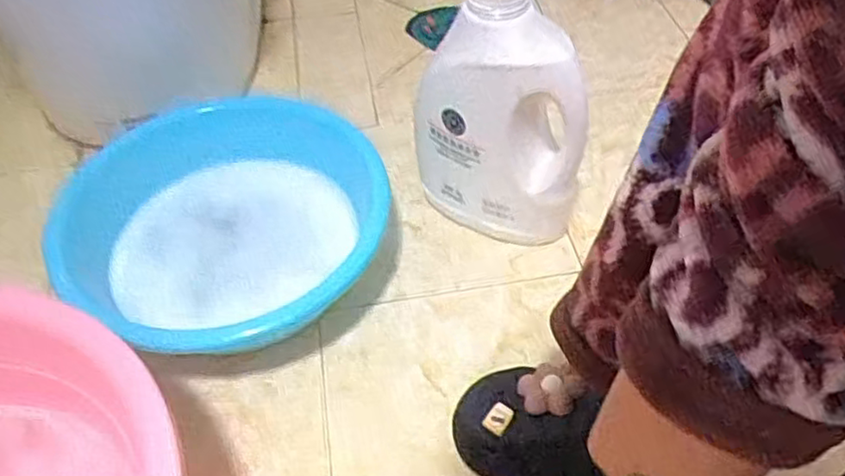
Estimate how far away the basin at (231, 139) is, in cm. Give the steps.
Endpoints: (44, 225), (387, 223)
Real size ≈ 38.8 cm
Apparent size = sqrt((387 - 44)^2 + (225 - 223)^2) = 343 px
Focal length ≈ 680 px
Depth = focal length * real size / apparent size = 680 * 38.8 / 343 = 76.9 cm
